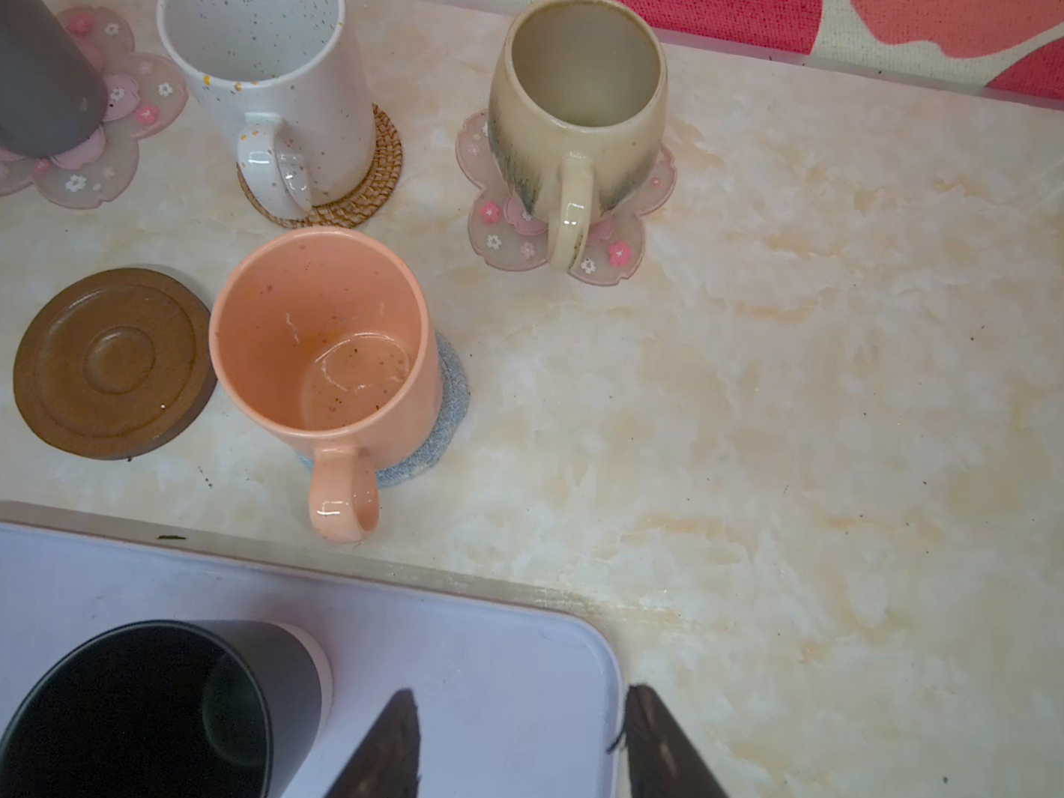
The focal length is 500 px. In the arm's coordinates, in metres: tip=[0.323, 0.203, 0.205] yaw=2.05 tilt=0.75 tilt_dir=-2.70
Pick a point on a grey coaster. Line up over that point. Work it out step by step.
Grey coaster: pixel (456, 385)
Where the gripper would land: (502, 630)
Error right in the picture ~ -0.028 m
Error up in the picture ~ 0.132 m
Picture right, in the arm's axes = (cos(yaw), sin(yaw)) = (cos(2.05), sin(2.05)) = (-0.461, 0.887)
Picture up, in the arm's axes = (-sin(yaw), cos(yaw)) = (-0.887, -0.461)
Move = error right * picture right + error up * picture up = -0.028 * (-0.461, 0.887) + 0.132 * (-0.887, -0.461) = (-0.104, -0.086) m
Target = tip + move = (0.323, 0.203) + (-0.104, -0.086) = (0.219, 0.117) m
Distance to move = sqrt((-0.104)**2 + (-0.086)**2) = 0.135 m
Lined up before the move (within 0.02 m)? 0.135 >= 0.02, so no
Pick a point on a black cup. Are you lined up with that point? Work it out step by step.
Black cup: pixel (156, 741)
Where the gripper would land: (502, 630)
Error right in the picture ~ -0.153 m
Error up in the picture ~ -0.039 m
Picture right, in the arm's axes = (cos(yaw), sin(yaw)) = (cos(2.05), sin(2.05)) = (-0.461, 0.887)
Picture up, in the arm's axes = (-sin(yaw), cos(yaw)) = (-0.887, -0.461)
Move = error right * picture right + error up * picture up = -0.153 * (-0.461, 0.887) + (-0.039) * (-0.887, -0.461) = (0.105, -0.118) m
Target = tip + move = (0.323, 0.203) + (0.105, -0.118) = (0.428, 0.085) m
Distance to move = sqrt(0.105**2 + (-0.118)**2) = 0.158 m
Lined up (within 0.02 m)? 0.158 >= 0.02, so no
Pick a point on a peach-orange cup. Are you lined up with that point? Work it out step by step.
Peach-orange cup: pixel (321, 332)
Where the gripper would land: (502, 630)
Error right in the picture ~ -0.102 m
Error up in the picture ~ 0.151 m
Picture right, in the arm's axes = (cos(yaw), sin(yaw)) = (cos(2.05), sin(2.05)) = (-0.461, 0.887)
Picture up, in the arm's axes = (-sin(yaw), cos(yaw)) = (-0.887, -0.461)
Move = error right * picture right + error up * picture up = -0.102 * (-0.461, 0.887) + 0.151 * (-0.887, -0.461) = (-0.087, -0.160) m
Target = tip + move = (0.323, 0.203) + (-0.087, -0.160) = (0.236, 0.043) m
Distance to move = sqrt((-0.087)**2 + (-0.160)**2) = 0.182 m
Lined up (within 0.02 m)? 0.182 >= 0.02, so no
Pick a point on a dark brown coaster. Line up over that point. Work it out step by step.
Dark brown coaster: pixel (112, 360)
Where the gripper would land: (502, 630)
Error right in the picture ~ -0.233 m
Error up in the picture ~ 0.145 m
Picture right, in the arm's axes = (cos(yaw), sin(yaw)) = (cos(2.05), sin(2.05)) = (-0.461, 0.887)
Picture up, in the arm's axes = (-sin(yaw), cos(yaw)) = (-0.887, -0.461)
Move = error right * picture right + error up * picture up = -0.233 * (-0.461, 0.887) + 0.145 * (-0.887, -0.461) = (-0.021, -0.274) m
Target = tip + move = (0.323, 0.203) + (-0.021, -0.274) = (0.302, -0.071) m
Distance to move = sqrt((-0.021)**2 + (-0.274)**2) = 0.275 m
Lined up before the move (within 0.02 m)? 0.275 >= 0.02, so no
